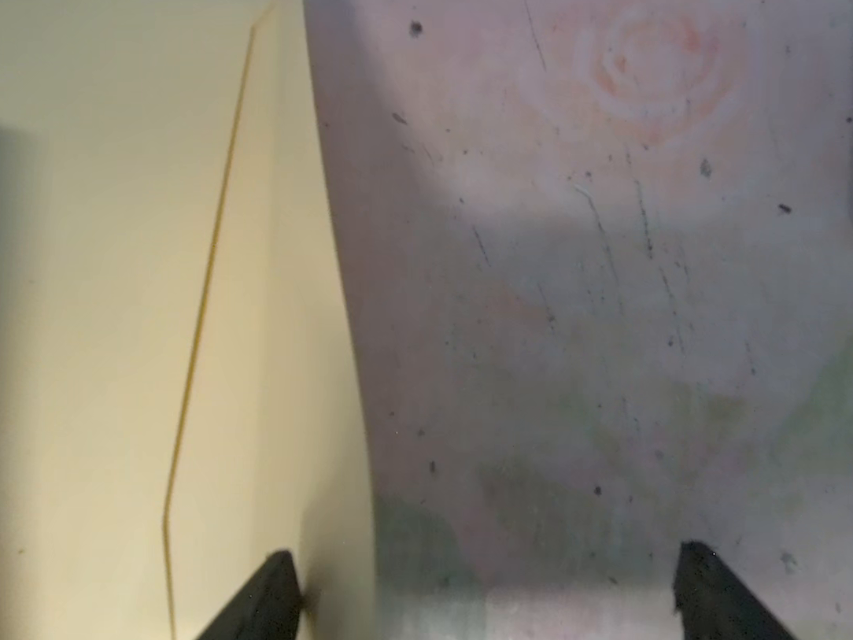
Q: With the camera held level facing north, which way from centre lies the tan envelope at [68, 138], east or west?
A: West
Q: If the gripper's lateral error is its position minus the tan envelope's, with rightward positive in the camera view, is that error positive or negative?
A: Positive
